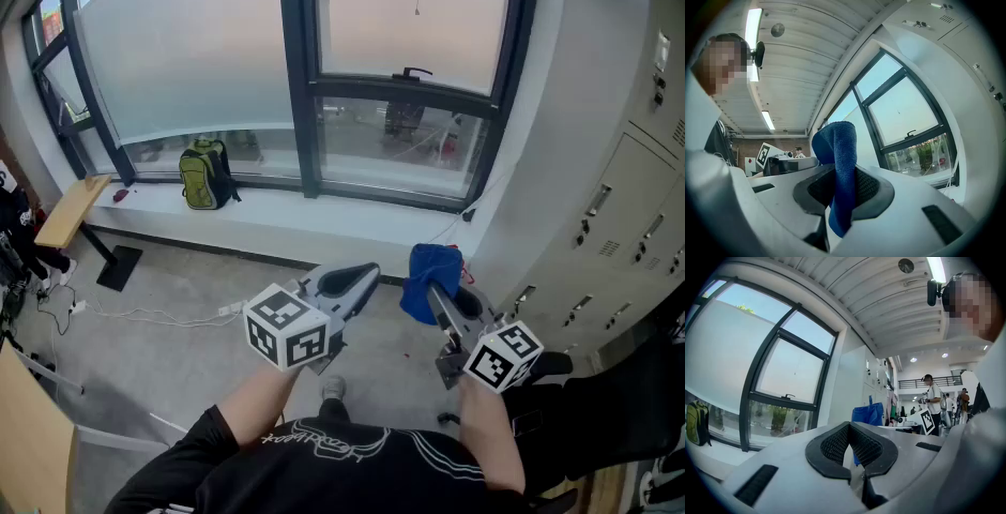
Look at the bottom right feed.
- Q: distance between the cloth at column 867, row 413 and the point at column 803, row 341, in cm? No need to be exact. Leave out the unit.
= 123
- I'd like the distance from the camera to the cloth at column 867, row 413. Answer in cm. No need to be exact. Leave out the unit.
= 17
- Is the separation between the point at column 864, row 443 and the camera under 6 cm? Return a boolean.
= False
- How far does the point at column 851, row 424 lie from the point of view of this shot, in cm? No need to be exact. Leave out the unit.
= 10
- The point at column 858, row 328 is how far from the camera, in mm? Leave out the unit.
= 1398
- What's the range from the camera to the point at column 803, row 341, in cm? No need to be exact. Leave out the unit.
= 91
